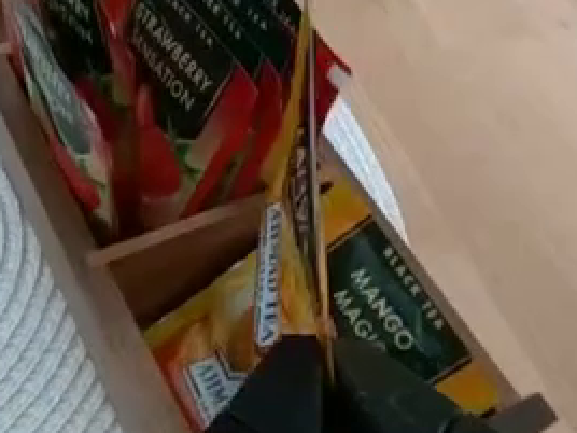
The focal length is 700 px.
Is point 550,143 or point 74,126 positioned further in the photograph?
point 550,143

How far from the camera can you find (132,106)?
0.181m

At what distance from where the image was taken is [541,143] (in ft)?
0.921

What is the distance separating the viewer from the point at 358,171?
253mm

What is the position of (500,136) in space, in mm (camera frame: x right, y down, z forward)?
(83, -31, 280)

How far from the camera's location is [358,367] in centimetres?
8.8

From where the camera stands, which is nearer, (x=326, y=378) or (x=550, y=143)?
(x=326, y=378)

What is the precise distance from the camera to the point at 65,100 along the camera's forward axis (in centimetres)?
16.9

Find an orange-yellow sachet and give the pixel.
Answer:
(293, 194)

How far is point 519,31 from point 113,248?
9.26 inches

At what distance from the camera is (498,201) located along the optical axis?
0.259 metres

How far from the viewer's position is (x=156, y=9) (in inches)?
7.01

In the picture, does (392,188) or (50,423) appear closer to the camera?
(50,423)

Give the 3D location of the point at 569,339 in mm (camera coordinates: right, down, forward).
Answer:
(91, 40, 229)

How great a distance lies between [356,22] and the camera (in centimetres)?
30.7

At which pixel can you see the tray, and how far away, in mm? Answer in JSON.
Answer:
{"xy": [24, 121], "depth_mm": 186}

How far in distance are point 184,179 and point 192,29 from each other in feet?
0.125

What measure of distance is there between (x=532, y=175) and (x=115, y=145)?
0.166 metres

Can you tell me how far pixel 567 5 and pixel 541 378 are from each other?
0.659ft
